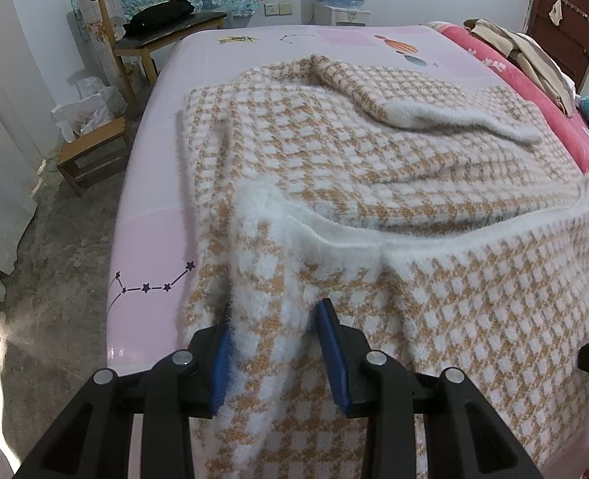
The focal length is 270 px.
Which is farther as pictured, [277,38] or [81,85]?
[81,85]

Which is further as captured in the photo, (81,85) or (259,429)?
(81,85)

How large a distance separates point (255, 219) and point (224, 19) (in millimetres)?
1118

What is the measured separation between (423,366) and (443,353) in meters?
0.012

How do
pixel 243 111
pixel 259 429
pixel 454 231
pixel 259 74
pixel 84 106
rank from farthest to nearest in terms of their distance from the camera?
pixel 84 106 → pixel 259 74 → pixel 243 111 → pixel 454 231 → pixel 259 429

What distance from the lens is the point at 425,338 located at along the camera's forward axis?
4.00 inches

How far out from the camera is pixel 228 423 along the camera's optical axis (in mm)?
84

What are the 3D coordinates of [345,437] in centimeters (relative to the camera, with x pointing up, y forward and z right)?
(-8.1, 8.7, 2.3)

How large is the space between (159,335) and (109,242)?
74.6 centimetres

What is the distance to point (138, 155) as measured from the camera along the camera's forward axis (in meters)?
0.199

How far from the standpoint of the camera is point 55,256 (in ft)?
2.138

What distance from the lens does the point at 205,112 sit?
0.613ft

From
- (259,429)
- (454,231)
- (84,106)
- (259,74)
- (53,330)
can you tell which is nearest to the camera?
(259,429)

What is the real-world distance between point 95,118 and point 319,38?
1.027 meters

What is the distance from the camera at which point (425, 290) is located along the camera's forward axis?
0.356 ft

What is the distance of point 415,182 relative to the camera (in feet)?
0.481

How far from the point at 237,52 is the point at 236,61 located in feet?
0.130

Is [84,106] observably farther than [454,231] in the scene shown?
Yes

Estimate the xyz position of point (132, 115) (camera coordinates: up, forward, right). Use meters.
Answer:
(0.611, 1.027, -0.774)

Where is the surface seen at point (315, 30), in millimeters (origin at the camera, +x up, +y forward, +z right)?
(398, 394, 50)

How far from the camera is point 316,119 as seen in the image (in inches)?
6.67

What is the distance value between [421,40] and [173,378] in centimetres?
64.2

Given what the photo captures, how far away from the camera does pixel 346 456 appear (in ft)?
0.272
